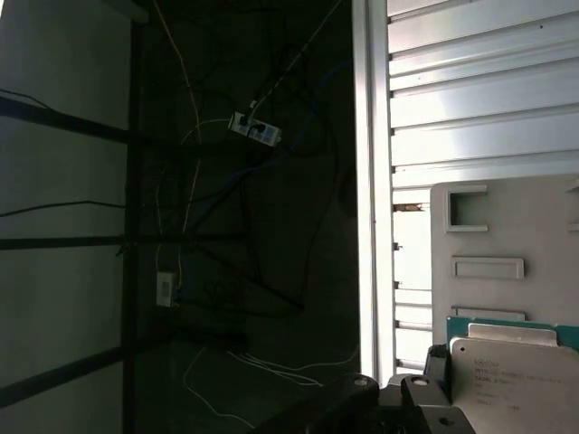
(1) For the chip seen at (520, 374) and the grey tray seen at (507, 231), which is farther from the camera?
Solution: The grey tray
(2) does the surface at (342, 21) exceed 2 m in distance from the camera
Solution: No
